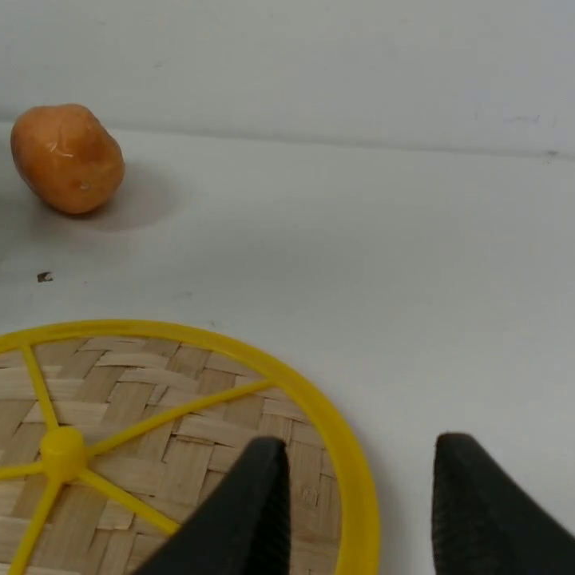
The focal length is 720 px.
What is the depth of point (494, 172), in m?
0.539
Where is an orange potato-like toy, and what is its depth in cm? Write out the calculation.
Position in the image: (66, 152)
Endpoints: (28, 110), (104, 203)
Size in pixels = √((104 - 28)² + (203 - 110)²) = 120 px
Actual size ≈ 6.9 cm
Depth = focal length × actual size / size in pixels = 720 × 6.9 / 120 = 41.4 cm
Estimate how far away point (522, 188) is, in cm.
51.9
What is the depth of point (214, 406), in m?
0.295
